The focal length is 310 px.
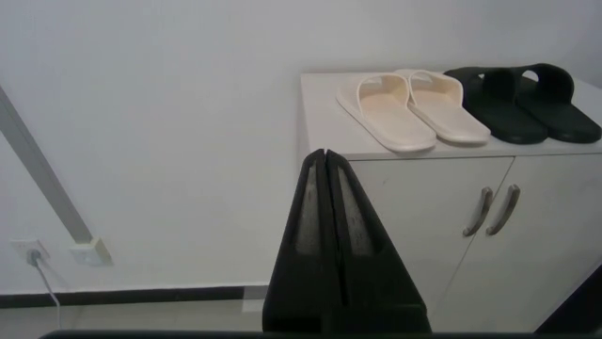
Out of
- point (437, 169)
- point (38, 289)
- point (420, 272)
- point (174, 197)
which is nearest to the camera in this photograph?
point (437, 169)

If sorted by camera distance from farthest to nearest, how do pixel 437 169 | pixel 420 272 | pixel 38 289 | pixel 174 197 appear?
pixel 38 289 → pixel 174 197 → pixel 420 272 → pixel 437 169

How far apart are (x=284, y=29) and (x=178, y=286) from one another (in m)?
0.776

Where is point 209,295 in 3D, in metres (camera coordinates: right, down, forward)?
(-0.270, 0.370, 0.925)

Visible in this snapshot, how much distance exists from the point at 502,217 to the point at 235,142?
0.486 m

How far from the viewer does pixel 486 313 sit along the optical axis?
61.4cm

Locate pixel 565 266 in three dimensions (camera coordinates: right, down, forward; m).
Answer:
(0.473, 0.164, 0.526)

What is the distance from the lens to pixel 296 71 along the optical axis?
561mm

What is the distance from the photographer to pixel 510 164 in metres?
0.376

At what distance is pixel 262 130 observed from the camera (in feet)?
2.041

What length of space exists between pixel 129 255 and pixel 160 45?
0.571 m

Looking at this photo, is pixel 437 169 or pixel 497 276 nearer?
pixel 437 169

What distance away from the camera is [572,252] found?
500 millimetres

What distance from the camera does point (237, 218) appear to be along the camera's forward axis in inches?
29.79

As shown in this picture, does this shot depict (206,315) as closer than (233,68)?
No

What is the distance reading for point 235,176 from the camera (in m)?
0.683

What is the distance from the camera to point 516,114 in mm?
403

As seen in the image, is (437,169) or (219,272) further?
(219,272)

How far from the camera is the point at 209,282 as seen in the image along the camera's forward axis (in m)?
0.903

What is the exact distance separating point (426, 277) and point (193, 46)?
561 mm

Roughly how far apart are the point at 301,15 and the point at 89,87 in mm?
402

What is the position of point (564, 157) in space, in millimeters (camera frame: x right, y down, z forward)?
(338, -20, 377)
